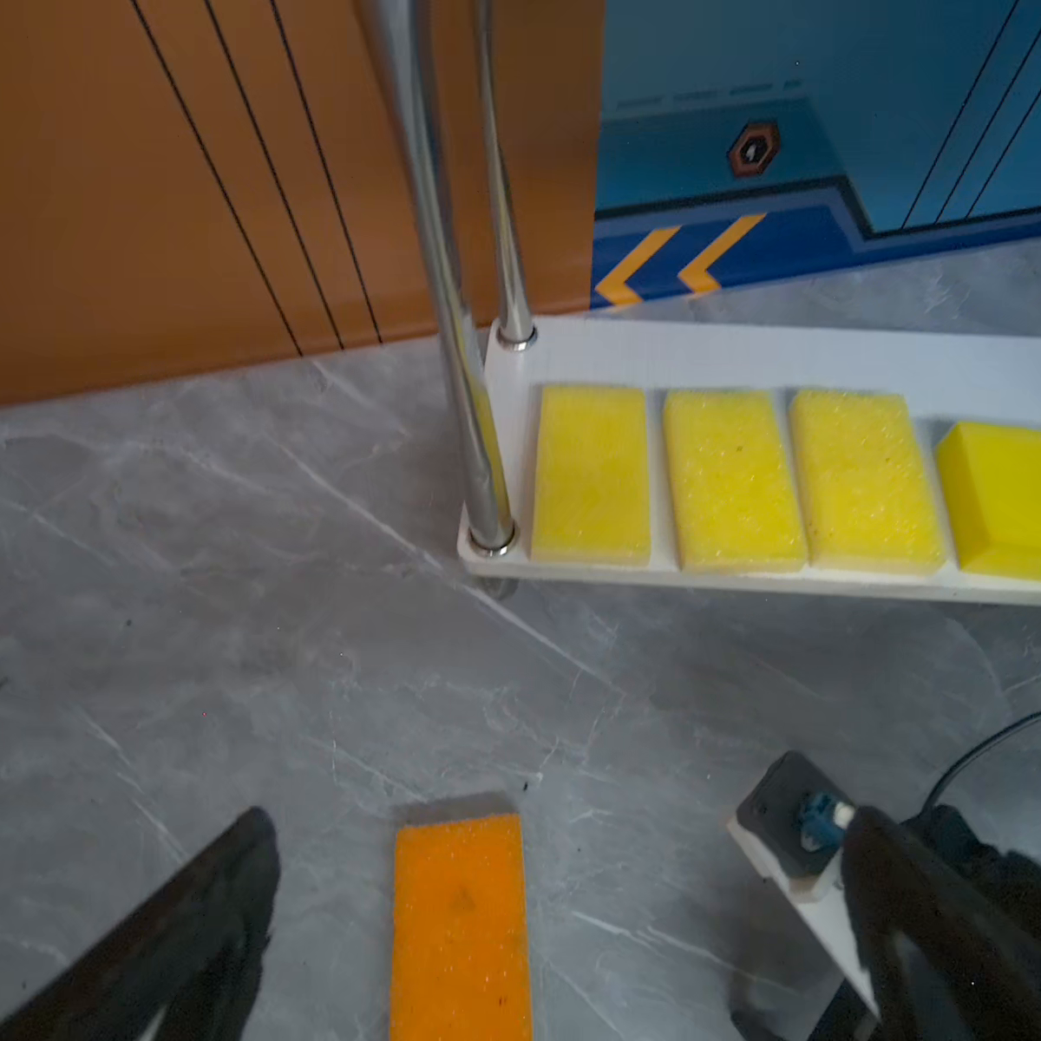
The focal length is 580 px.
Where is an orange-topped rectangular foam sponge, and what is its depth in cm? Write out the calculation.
Pixel: (458, 880)
Opposite edges: (394, 927), (526, 927)
Apparent span = 526 - 394 = 132 px
Actual span ≈ 6.7 cm
Depth = focal length * actual span / apparent span = 580 * 6.7 / 132 = 29.4 cm
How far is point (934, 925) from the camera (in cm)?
7.4
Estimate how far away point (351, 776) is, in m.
0.349
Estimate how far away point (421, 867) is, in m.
0.309
